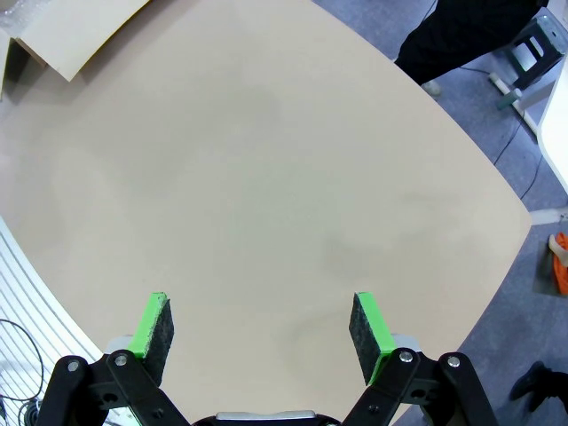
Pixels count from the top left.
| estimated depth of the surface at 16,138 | 380 mm |
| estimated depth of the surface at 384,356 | 98 mm |
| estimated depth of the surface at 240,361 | 383 mm |
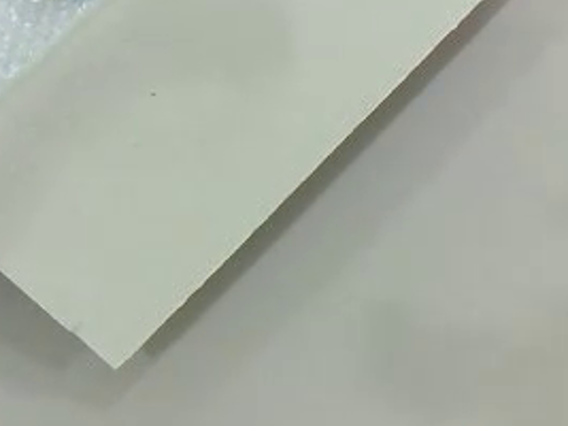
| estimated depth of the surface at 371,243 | 409 mm |
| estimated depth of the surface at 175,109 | 338 mm |
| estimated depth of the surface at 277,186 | 368 mm |
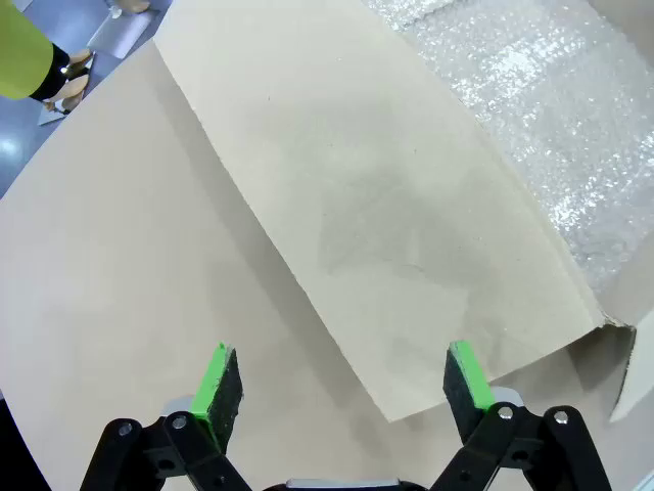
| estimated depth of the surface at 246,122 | 204 mm |
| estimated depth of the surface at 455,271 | 156 mm |
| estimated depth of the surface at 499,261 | 144 mm |
